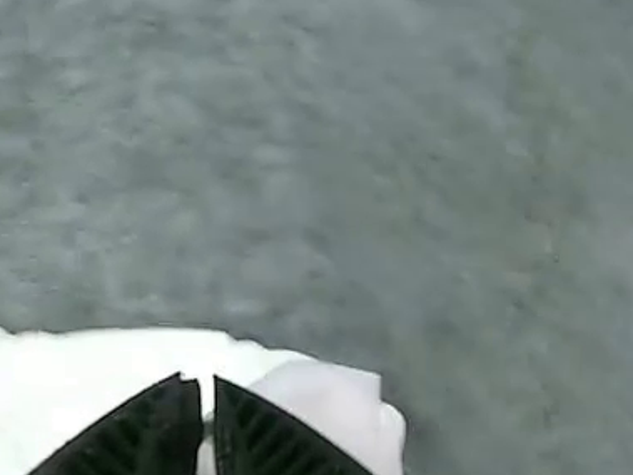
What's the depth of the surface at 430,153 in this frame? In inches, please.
7.8

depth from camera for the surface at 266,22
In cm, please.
18.8

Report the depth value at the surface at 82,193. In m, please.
0.177

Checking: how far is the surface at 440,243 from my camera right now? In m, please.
0.199

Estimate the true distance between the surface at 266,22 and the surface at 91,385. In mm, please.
97

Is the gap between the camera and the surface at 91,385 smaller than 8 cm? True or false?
false

